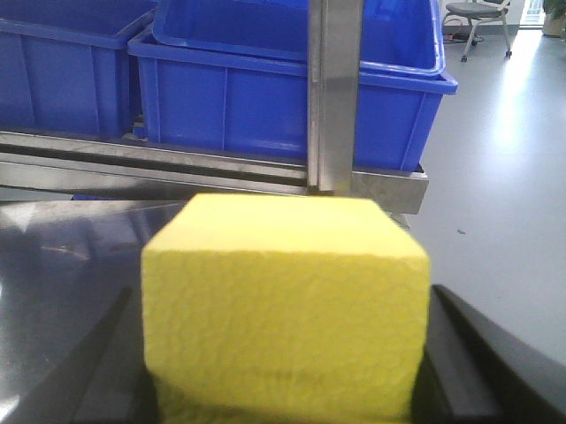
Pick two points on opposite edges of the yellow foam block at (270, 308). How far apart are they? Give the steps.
Physical size: about 5.2 cm
Edges: (143, 308), (426, 309)
Size in the image = sqrt((426 - 143)^2 + (309 - 308)^2) = 283 px
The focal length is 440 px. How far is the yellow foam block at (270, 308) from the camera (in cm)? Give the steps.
Depth = focal length * physical size / size in the image = 440 * 5.2 / 283 = 8.1 cm
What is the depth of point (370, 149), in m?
0.689
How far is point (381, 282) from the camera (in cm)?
7.9
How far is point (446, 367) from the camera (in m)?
0.082
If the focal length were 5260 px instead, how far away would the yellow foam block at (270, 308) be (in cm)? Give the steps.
Depth = focal length * physical size / size in the image = 5260 * 5.2 / 283 = 96.7 cm
